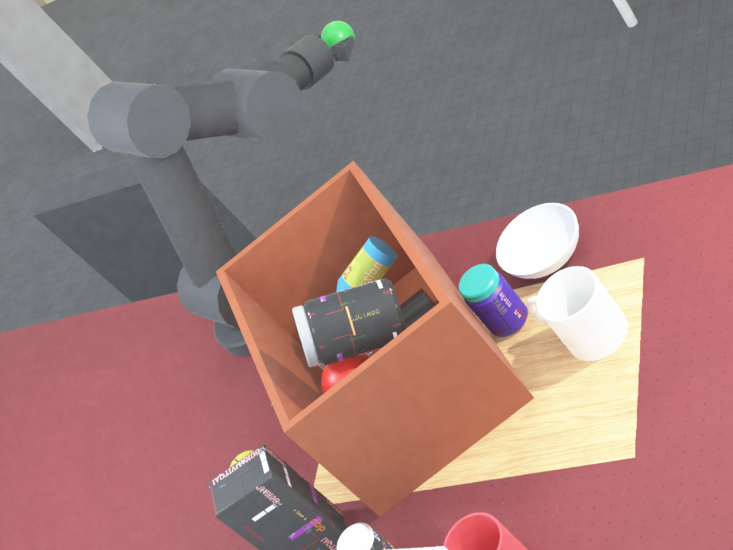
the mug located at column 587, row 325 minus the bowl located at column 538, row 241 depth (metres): -0.24
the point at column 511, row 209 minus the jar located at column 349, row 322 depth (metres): 1.45
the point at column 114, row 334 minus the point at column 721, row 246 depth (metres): 0.69
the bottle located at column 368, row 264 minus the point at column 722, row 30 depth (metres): -1.26
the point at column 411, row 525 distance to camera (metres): 1.60
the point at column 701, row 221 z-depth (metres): 1.64
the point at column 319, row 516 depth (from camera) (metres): 1.59
